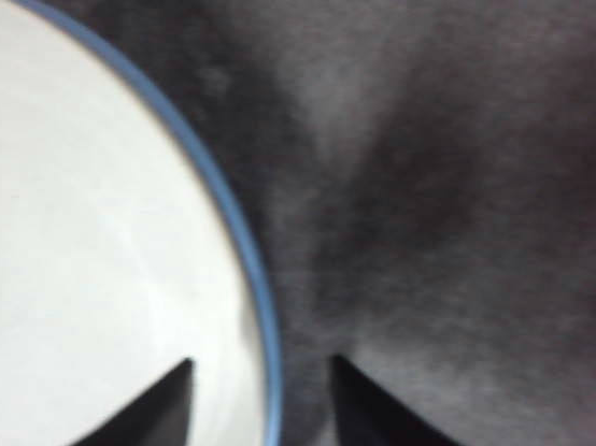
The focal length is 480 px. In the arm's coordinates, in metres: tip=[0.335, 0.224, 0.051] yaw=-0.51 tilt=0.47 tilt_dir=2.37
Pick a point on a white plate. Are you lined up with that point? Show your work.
White plate: pixel (47, 268)
Going straight down, the gripper lands at: (279, 358)
Error right in the image ≈ -0.076 m
Error up in the image ≈ 0.016 m
Image right, in the arm's axes = (cos(yaw), sin(yaw)) = (cos(-0.51), sin(-0.51)) = (0.873, -0.488)
Image up, in the arm's axes = (-sin(yaw), cos(yaw)) = (0.488, 0.873)
Move = error right × image right + error up × image up = -0.076 × (0.873, -0.488) + 0.016 × (0.488, 0.873) = (-0.059, 0.051) m
Goal = tip + move = (0.335, 0.224) + (-0.059, 0.051) = (0.276, 0.275) m
Length of the move = √((-0.059)² + 0.051²) = 0.078 m
Lined up (within 0.02 m)? 0.078 ≥ 0.02, so no
